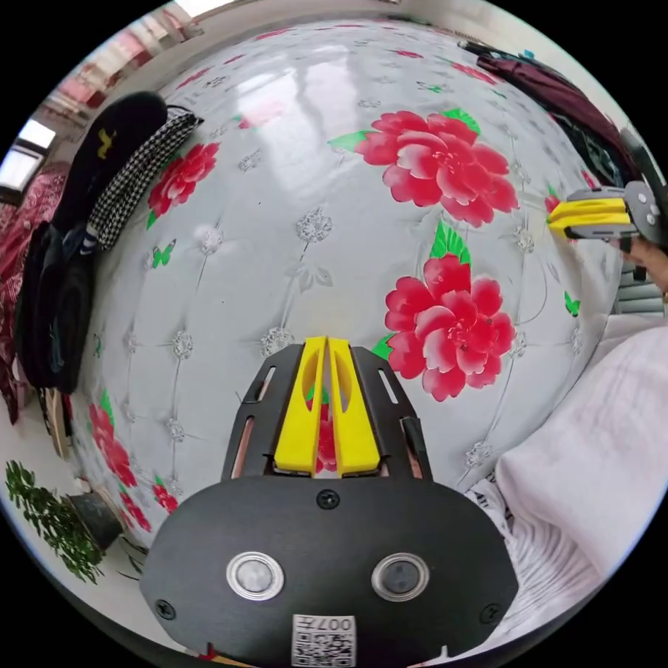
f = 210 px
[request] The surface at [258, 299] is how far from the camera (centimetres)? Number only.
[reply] 20
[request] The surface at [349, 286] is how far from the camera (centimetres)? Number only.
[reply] 19
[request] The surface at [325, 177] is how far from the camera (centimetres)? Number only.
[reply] 20
